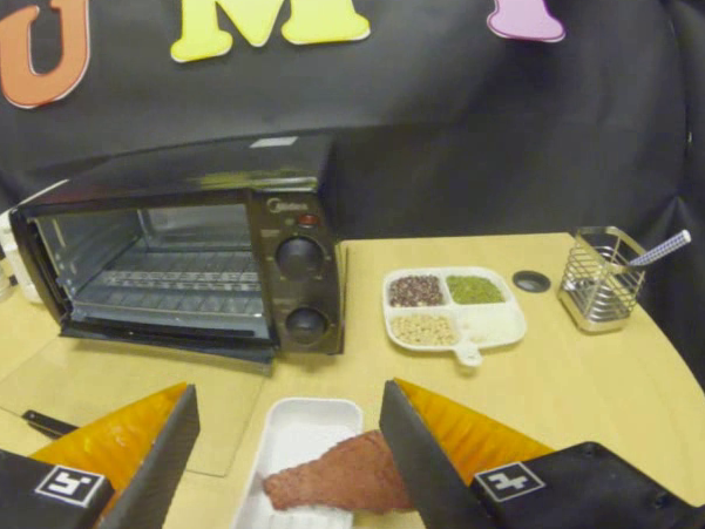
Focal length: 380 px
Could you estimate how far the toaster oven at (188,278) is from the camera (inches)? 16.2
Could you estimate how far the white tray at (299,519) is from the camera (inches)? 7.5
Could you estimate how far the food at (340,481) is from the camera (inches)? 8.2
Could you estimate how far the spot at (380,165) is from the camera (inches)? 24.7
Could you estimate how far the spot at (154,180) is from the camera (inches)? 12.2
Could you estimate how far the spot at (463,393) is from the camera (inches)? 12.5
